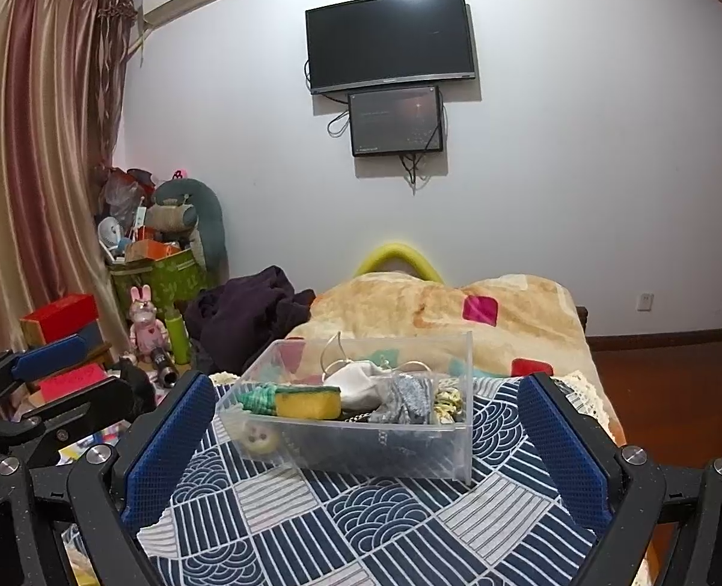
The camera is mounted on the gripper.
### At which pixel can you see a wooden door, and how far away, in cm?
I don't see any wooden door in this image.

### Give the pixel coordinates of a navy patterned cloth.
column 375, row 538

